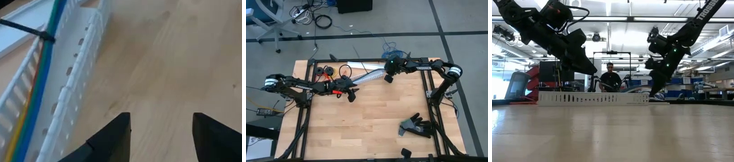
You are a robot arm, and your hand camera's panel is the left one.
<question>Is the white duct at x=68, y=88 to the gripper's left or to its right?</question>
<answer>Left.</answer>
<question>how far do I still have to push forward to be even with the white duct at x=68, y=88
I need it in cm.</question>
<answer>8.9 cm.</answer>
